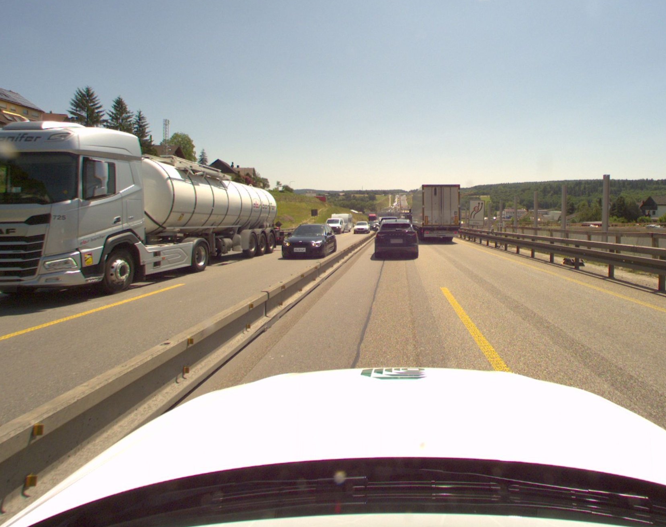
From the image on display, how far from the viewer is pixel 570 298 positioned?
710 cm

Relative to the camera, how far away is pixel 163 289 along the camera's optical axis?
32.3ft

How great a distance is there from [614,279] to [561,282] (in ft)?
5.01

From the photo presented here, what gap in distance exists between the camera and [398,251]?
49.7 ft

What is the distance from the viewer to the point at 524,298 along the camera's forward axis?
722 centimetres

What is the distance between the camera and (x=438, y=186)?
2532 cm

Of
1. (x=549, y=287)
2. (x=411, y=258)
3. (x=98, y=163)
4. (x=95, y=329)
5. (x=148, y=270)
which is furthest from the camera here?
(x=411, y=258)

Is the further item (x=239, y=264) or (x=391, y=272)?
(x=239, y=264)

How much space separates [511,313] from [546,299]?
148cm

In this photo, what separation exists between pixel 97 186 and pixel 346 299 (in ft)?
25.1

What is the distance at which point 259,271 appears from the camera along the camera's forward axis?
1257 cm

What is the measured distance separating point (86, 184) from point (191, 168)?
9.92 feet

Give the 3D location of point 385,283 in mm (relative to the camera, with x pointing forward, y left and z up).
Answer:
(9465, -1329, -471)

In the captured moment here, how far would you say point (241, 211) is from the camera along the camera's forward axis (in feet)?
54.4

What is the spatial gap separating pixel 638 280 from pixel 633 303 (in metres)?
3.18

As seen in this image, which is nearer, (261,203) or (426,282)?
(426,282)

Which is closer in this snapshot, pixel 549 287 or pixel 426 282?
pixel 549 287

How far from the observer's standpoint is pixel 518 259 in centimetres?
1454

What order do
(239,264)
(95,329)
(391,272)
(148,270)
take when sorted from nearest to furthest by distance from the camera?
(95,329), (148,270), (391,272), (239,264)

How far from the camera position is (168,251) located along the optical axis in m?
11.1

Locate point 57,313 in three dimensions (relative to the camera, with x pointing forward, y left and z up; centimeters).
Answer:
(775, 472, -79)

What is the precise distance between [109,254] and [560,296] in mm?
9415

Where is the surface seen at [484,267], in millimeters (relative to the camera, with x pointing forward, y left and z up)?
(12149, -4916, -144)
